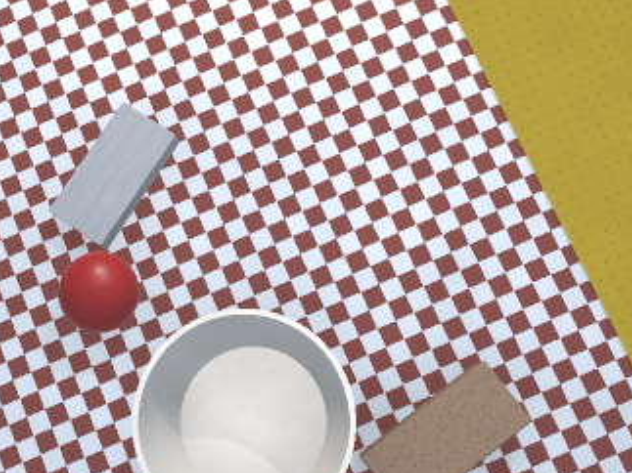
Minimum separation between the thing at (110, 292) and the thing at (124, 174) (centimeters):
0.4
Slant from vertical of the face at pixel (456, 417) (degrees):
90
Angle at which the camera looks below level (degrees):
81
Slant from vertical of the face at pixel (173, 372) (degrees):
10
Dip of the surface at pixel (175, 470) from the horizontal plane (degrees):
78
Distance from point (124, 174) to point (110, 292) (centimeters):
6.9
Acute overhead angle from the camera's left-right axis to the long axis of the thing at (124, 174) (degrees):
57
